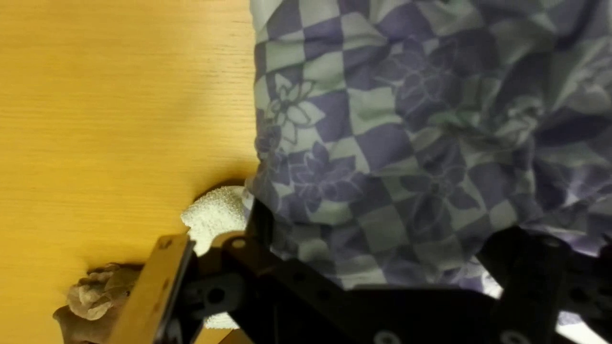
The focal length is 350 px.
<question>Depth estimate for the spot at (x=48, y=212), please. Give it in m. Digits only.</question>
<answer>0.423</answer>
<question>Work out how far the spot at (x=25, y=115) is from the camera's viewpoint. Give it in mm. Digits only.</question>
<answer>361</answer>
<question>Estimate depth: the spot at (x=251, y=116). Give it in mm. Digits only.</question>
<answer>345</answer>
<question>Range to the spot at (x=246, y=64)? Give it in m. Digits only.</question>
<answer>0.321</answer>
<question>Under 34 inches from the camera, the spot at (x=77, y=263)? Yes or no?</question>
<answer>Yes.</answer>
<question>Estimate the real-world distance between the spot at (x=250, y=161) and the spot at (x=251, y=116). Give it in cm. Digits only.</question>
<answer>5.1</answer>
